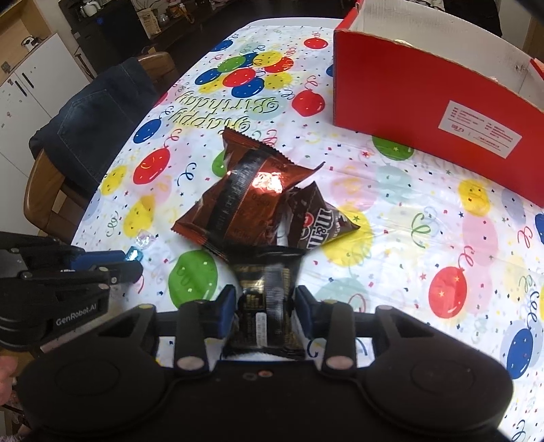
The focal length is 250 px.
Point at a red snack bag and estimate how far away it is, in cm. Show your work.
Location: (237, 210)
Endpoints: (216, 253), (272, 147)
Size in the image = √((272 − 216)² + (253 − 147)²) = 120 px
Actual size ≈ 8.5 cm
Distance from the camera = focal length × actual size / size in the image = 250 × 8.5 / 120 = 17.7 cm
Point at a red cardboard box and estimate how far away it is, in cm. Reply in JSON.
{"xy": [422, 79], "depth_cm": 14.0}
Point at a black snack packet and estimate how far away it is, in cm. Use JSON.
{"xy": [318, 223], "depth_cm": 16.3}
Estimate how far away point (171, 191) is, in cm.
23.6
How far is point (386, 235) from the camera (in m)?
0.18
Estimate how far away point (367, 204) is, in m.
0.19
